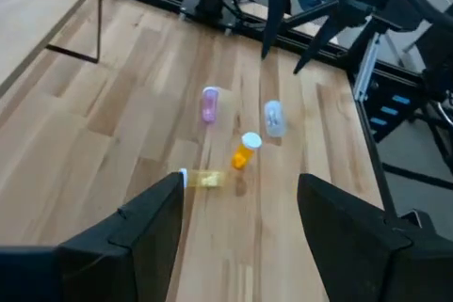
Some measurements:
Along where the gripper points, the separation between its tips and the pink bottle @ (211, 91) is 433 mm.
Seen from the wrist camera, the pink bottle @ (211, 91) is offset from the fingertips by 24 mm to the left.
Moving straight along its axis, the tool tip reaches the level of the white cap @ (250, 138) after 308 mm.
Seen from the wrist camera, the white cap @ (250, 138) is offset from the fingertips by 34 mm to the right.
